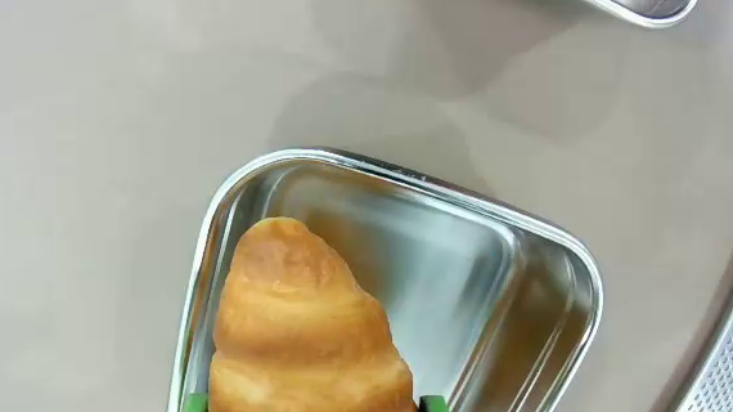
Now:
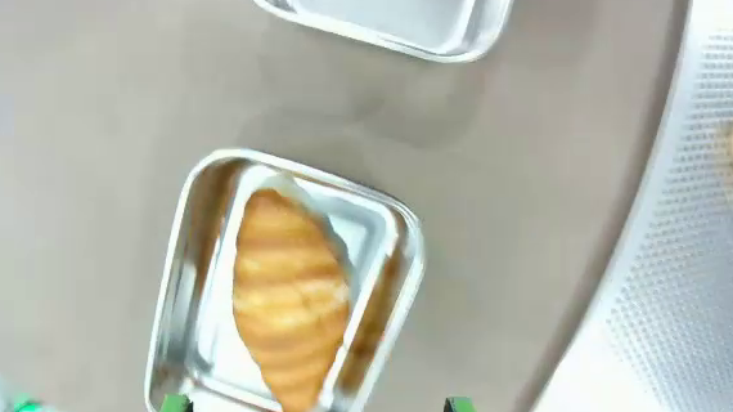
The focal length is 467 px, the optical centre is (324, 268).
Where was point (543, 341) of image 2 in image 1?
[662, 383]
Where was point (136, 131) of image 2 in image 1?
[102, 119]
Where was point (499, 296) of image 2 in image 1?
[627, 338]
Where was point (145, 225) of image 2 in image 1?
[127, 265]
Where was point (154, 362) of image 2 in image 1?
out of view
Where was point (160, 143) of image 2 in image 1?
[140, 136]
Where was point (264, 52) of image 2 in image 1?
out of view
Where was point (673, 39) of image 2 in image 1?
out of view
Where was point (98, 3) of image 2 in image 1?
out of view
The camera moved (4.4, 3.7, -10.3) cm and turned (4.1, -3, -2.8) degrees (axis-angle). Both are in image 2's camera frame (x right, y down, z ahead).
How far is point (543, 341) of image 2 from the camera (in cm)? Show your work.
In image 1: (662, 383)
Lens distortion: too large to triangulate
Depth: about 29.3 cm
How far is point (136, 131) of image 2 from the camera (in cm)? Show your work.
In image 1: (102, 119)
Lens distortion: too large to triangulate
Depth: about 27.5 cm
